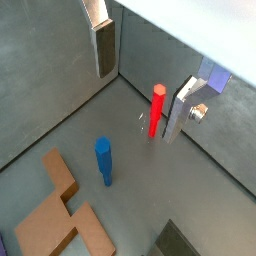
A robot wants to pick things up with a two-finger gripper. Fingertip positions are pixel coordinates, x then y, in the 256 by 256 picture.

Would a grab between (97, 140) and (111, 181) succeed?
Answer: Yes

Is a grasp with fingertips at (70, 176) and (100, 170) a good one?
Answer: No

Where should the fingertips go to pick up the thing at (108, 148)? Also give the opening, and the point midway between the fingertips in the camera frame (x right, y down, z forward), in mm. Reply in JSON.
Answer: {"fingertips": [[90, 163], [118, 155]], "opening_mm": 44, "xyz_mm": [-32, 35, 245]}

